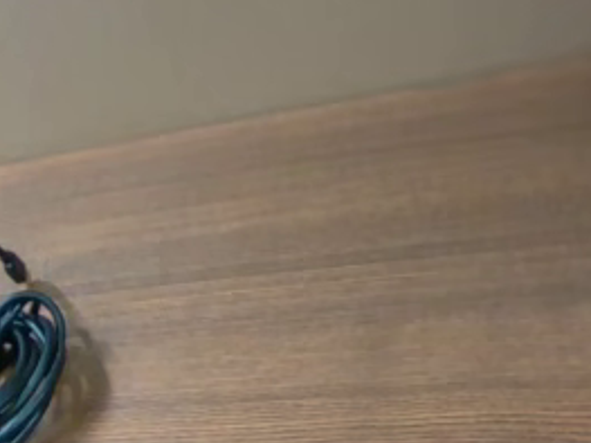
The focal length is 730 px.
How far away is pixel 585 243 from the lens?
38.7 cm

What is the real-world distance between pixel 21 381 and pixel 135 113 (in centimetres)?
33.7

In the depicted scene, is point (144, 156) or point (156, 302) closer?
point (156, 302)

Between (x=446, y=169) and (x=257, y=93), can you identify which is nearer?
(x=446, y=169)

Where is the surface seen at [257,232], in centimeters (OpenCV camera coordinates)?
(-2.6, 0.7, 46.8)

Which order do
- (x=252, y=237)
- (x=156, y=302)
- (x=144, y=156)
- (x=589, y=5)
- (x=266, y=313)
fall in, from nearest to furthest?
1. (x=266, y=313)
2. (x=156, y=302)
3. (x=252, y=237)
4. (x=589, y=5)
5. (x=144, y=156)

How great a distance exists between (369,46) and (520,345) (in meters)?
0.321

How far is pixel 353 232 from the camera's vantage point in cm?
44.3

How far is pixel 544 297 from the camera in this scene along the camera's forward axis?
0.360 m

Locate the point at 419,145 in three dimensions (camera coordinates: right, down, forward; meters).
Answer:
(0.084, -0.053, 0.517)

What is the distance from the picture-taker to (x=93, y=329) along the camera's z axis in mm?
419

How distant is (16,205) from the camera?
0.589 meters

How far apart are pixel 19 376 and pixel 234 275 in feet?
0.453

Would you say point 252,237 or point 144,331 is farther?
point 252,237

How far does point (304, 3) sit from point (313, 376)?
1.093 feet

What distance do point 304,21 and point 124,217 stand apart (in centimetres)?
21.1

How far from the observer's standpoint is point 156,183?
1.847 ft

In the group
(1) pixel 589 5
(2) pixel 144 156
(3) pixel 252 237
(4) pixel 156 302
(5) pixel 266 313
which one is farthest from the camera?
(2) pixel 144 156

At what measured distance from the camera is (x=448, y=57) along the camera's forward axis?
1.937ft

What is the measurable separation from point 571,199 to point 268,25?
11.04 inches

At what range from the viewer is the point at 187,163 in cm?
58.1

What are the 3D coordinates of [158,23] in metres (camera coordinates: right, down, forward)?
(-0.114, -0.163, 0.592)

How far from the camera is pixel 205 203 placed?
51.7 cm
